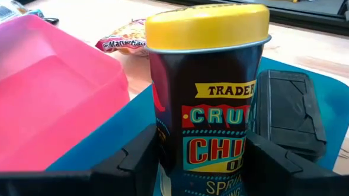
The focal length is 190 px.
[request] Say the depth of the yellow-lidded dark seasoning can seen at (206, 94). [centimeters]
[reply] ~6.8 centimeters
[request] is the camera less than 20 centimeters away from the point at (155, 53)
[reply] yes
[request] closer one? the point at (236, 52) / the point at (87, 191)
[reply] the point at (87, 191)
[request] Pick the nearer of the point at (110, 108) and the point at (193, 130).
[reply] the point at (193, 130)
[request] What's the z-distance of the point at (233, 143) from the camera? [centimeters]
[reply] ~7.4 centimeters
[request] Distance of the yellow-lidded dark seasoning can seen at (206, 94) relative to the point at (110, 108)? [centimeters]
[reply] ~13.1 centimeters
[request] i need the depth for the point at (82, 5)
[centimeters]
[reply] ~50.2 centimeters
